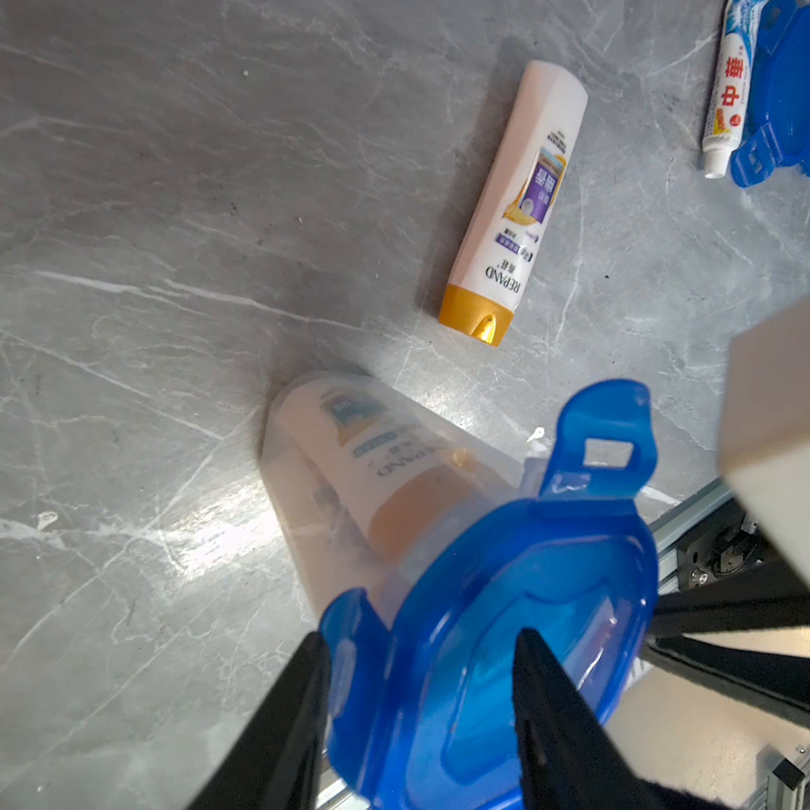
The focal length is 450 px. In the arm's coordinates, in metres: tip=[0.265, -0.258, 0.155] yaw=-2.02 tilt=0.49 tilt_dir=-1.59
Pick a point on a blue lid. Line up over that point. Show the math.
Blue lid: pixel (553, 566)
Going straight down, the gripper lands at: (424, 654)
Gap right in the image ≈ 0.029 m
Gap up in the image ≈ 0.014 m
Image right, in the arm's axes = (cos(yaw), sin(yaw)) = (cos(-2.02), sin(-2.02)) = (-0.434, -0.901)
Image up, in the arm's axes = (-sin(yaw), cos(yaw)) = (0.901, -0.434)
Move = gap right × image right + gap up × image up = 0.029 × (-0.434, -0.901) + 0.014 × (0.901, -0.434) = (0.000, -0.032) m
Goal = tip + move = (0.265, -0.258) + (0.000, -0.032) = (0.265, -0.290) m
Length of the move = √(0.000² + (-0.032)²) = 0.032 m
Lined up to begin with (within 0.02 m)? 0.032 ≥ 0.02, so no
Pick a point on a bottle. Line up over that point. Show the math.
Bottle: pixel (521, 190)
Going straight down, the gripper lands at: (424, 654)
Gap right in the image ≈ 0.104 m
Gap up in the image ≈ 0.104 m
Image right, in the arm's axes = (cos(yaw), sin(yaw)) = (cos(-2.02), sin(-2.02)) = (-0.434, -0.901)
Image up, in the arm's axes = (-sin(yaw), cos(yaw)) = (0.901, -0.434)
Move = gap right × image right + gap up × image up = 0.104 × (-0.434, -0.901) + 0.104 × (0.901, -0.434) = (0.049, -0.139) m
Goal = tip + move = (0.265, -0.258) + (0.049, -0.139) = (0.314, -0.397) m
Length of the move = √(0.049² + (-0.139)²) = 0.147 m
Lined up to begin with (within 0.02 m)? 0.147 ≥ 0.02, so no
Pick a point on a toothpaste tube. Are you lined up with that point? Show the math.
Toothpaste tube: pixel (723, 127)
Going straight down, the gripper lands at: (424, 654)
Gap right in the image ≈ 0.258 m
Gap up in the image ≈ 0.146 m
Image right, in the arm's axes = (cos(yaw), sin(yaw)) = (cos(-2.02), sin(-2.02)) = (-0.434, -0.901)
Image up, in the arm's axes = (-sin(yaw), cos(yaw)) = (0.901, -0.434)
Move = gap right × image right + gap up × image up = 0.258 × (-0.434, -0.901) + 0.146 × (0.901, -0.434) = (0.020, -0.296) m
Goal = tip + move = (0.265, -0.258) + (0.020, -0.296) = (0.285, -0.554) m
Length of the move = √(0.020² + (-0.296)²) = 0.297 m
Lined up (within 0.02 m)? 0.297 ≥ 0.02, so no
